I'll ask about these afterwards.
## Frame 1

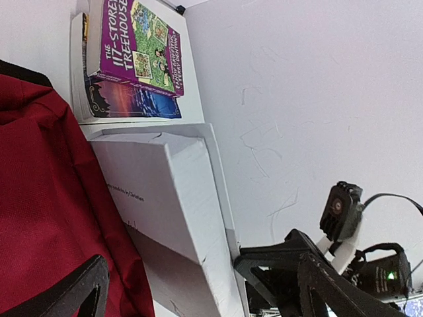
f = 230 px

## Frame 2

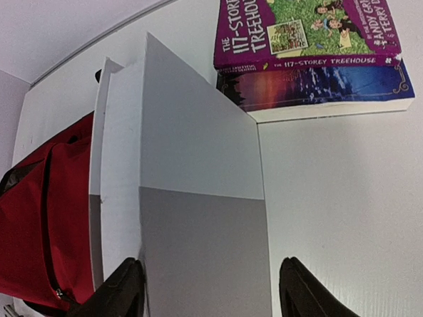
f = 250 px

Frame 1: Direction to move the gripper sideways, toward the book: left.
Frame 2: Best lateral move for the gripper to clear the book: left.
